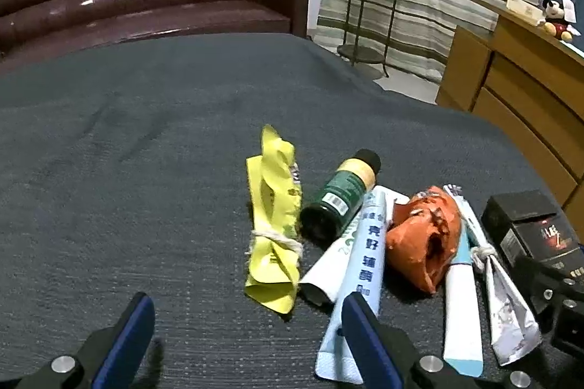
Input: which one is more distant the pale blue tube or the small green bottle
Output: The small green bottle.
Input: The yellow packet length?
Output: 0.088 meters.
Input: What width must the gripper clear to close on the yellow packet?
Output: 0.022 meters.
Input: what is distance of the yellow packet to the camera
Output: 0.153 meters.
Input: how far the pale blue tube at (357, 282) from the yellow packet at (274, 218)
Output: 0.048 meters.
